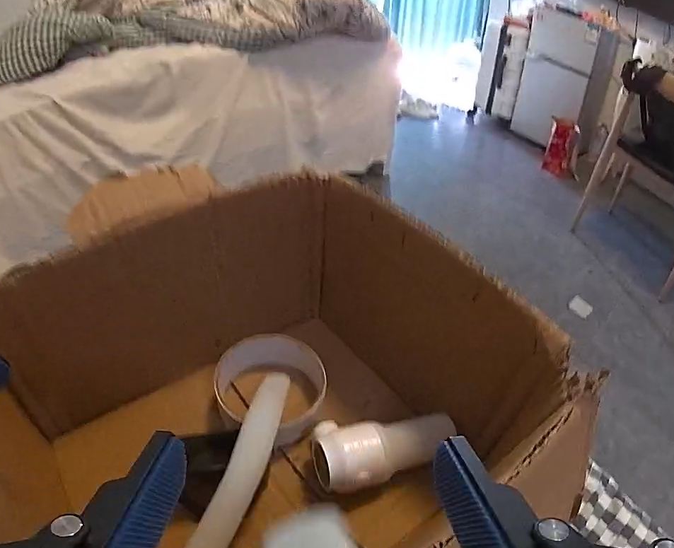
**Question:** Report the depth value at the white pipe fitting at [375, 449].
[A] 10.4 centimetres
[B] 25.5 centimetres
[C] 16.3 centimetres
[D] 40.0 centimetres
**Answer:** B

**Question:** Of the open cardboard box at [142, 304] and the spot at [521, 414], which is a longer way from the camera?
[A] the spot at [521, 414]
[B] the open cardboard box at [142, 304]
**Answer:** B

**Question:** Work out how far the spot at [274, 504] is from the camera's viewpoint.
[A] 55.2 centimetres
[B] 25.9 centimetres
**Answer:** B

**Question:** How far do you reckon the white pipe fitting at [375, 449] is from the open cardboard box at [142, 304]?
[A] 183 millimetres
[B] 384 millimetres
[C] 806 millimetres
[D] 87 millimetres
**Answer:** A

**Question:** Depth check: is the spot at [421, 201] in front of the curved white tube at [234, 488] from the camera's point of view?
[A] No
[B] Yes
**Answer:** A

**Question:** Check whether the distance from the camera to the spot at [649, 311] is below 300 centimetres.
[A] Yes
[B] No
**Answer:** A

